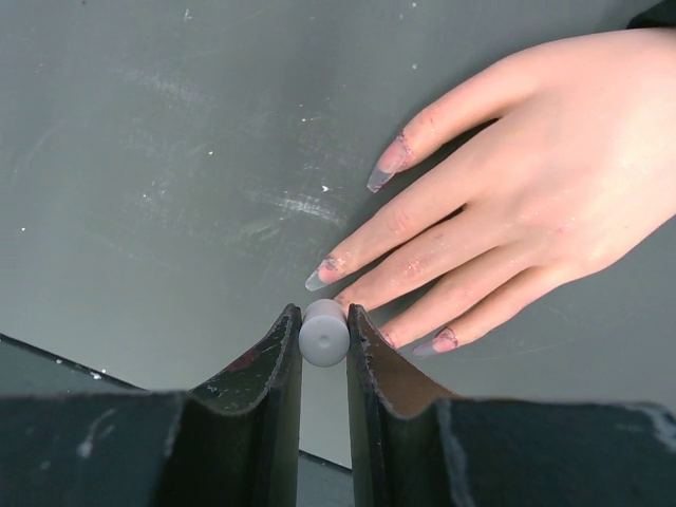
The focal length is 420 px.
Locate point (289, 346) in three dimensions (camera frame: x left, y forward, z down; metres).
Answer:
(0.012, 0.105, 0.023)

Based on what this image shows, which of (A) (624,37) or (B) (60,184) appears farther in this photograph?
(B) (60,184)

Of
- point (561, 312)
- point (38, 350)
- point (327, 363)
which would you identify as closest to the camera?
point (327, 363)

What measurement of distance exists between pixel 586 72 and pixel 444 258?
0.260 ft

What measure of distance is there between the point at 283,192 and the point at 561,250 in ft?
0.384

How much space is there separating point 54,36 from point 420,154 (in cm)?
17.3

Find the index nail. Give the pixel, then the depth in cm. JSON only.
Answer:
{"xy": [388, 168], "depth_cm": 17.3}

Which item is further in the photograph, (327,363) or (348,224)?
(348,224)

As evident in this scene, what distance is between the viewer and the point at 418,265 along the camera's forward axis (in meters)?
0.163

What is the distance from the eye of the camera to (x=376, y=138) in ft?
0.596

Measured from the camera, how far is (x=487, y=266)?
15.8 cm

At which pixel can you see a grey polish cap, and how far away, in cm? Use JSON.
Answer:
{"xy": [323, 334], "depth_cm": 11.8}

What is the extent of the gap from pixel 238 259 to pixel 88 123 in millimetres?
94

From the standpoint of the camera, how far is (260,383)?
3.18 inches

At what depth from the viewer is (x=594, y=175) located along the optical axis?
138mm

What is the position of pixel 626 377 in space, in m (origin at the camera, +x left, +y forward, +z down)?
(-0.138, 0.195, 0.057)

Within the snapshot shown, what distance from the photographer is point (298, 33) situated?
17.5 cm

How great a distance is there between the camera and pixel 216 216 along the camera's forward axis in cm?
19.6

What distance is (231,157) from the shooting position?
0.621 ft

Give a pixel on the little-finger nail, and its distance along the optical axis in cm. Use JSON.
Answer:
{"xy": [438, 341], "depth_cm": 17.6}
